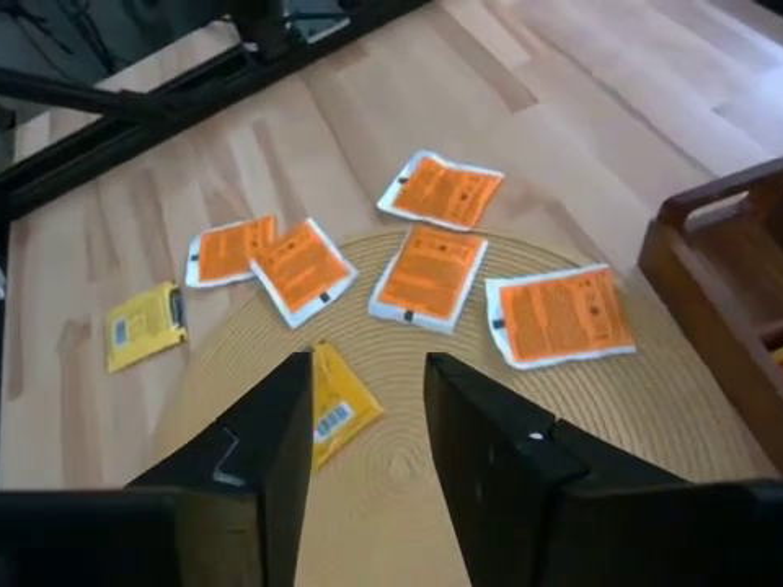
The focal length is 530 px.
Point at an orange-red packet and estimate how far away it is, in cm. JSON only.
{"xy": [553, 310], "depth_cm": 34.2}
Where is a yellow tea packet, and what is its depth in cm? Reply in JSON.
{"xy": [144, 320], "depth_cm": 46.1}
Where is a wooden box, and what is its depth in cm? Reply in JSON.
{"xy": [746, 255], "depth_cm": 32.2}
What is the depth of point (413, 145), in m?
0.466
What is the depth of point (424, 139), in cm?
46.6
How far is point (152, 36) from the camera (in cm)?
235.0
